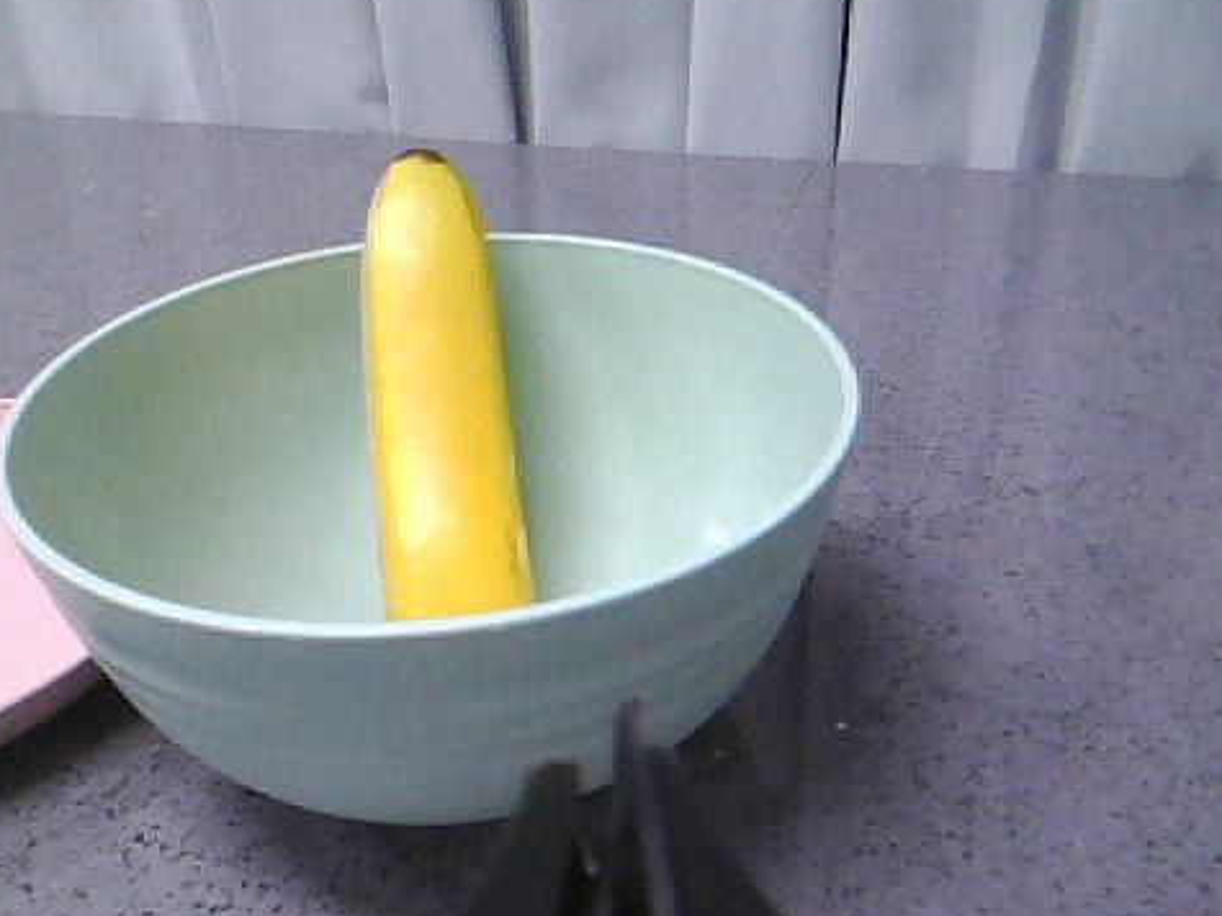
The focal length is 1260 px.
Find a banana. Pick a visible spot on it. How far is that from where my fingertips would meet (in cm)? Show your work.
Where the fingertips would meet: pixel (616, 855), depth ≈ 11.7 cm
Banana: pixel (441, 420), depth ≈ 33.5 cm
Forward = object depth - fingertip depth = 33.5 - 11.7 = 21.8 cm
Right of the fingertips ≈ -4.1 cm
Down from the fingertips ≈ -5.5 cm
Straight-line distance = sqrt(forward^2 + right^2 + down^2) = sqrt(21.8^2 + (-4.1)^2 + (-5.5)^2) = 22.9 cm
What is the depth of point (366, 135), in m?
0.828
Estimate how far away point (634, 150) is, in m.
0.789
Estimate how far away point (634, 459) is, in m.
0.387
